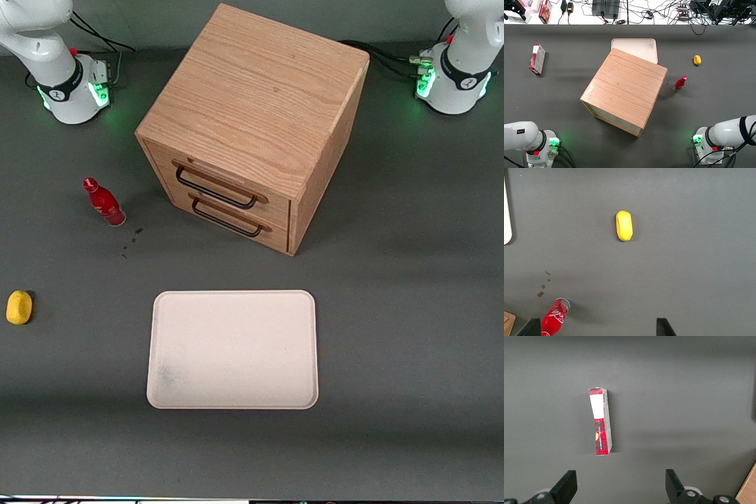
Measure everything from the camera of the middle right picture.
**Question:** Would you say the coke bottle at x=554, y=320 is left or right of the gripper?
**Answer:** left

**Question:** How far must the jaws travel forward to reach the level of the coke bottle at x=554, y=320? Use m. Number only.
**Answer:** 0.328

